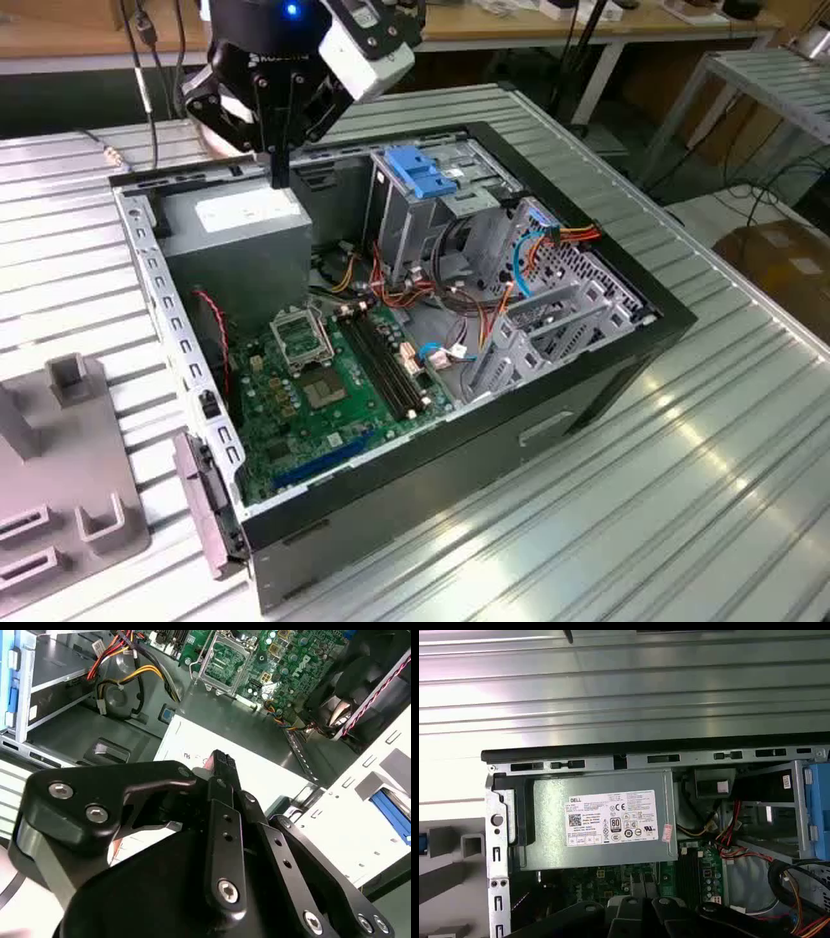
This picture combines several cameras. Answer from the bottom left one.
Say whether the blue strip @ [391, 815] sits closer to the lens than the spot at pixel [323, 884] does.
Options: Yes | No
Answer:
No
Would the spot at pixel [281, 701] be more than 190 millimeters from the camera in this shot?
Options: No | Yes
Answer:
Yes
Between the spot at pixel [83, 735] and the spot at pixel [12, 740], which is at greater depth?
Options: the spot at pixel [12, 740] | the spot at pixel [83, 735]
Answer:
the spot at pixel [83, 735]
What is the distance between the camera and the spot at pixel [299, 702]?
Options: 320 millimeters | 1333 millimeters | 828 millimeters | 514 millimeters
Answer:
320 millimeters
